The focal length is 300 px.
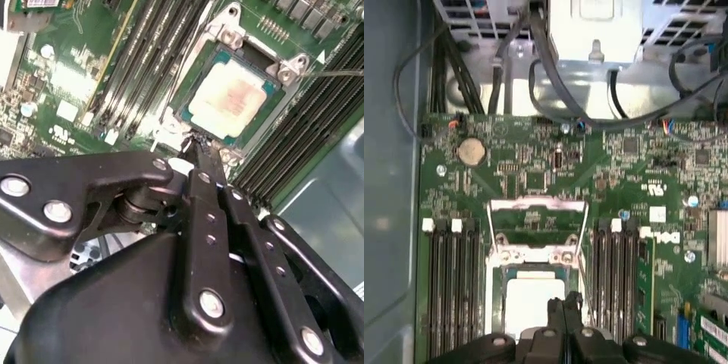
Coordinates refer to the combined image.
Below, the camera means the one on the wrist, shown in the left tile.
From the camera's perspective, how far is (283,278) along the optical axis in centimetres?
8.6

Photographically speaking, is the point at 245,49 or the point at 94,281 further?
the point at 245,49

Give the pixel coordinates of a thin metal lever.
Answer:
[354, 72]

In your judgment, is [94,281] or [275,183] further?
[275,183]

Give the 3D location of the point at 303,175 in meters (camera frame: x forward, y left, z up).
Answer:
(0.242, -0.098, 0.005)

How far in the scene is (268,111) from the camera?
0.713 ft

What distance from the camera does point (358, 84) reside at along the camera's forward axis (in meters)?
0.203

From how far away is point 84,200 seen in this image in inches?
3.14

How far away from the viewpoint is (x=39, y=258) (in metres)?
0.070

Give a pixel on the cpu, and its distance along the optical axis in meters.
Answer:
(230, 93), 0.203 meters

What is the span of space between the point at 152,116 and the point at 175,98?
0.86 inches

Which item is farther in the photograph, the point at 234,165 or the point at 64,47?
the point at 234,165

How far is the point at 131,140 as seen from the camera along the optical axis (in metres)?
0.229

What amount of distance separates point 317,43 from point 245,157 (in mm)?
91

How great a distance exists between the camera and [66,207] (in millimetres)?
74

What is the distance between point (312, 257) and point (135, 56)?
16.1 centimetres

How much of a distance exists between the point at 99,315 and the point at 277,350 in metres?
0.041

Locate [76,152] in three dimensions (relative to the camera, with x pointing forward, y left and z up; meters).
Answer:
(0.239, 0.084, 0.023)

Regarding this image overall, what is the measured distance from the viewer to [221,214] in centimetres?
10.2
